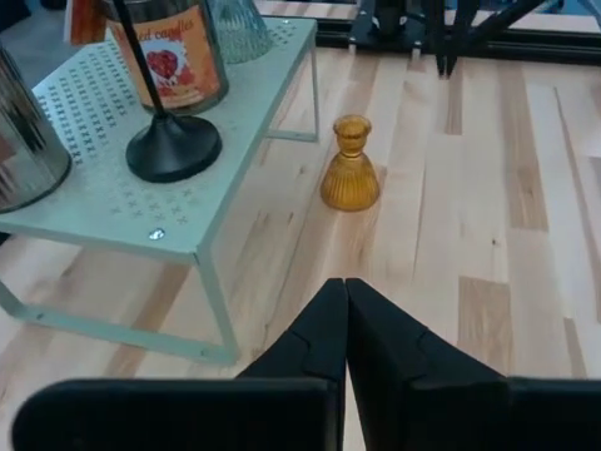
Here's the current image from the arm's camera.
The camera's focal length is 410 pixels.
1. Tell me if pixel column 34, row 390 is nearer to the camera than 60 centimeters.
Yep.
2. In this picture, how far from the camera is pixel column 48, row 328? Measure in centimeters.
Somewhere near 38.7 centimeters.
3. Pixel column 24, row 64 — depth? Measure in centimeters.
That's 280.3 centimeters.
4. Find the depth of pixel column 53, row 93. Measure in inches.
Its depth is about 14.6 inches.
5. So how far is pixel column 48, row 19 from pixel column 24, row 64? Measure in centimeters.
79.2 centimeters or so.
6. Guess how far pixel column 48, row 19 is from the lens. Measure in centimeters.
Pixel column 48, row 19 sits about 332.6 centimeters away.
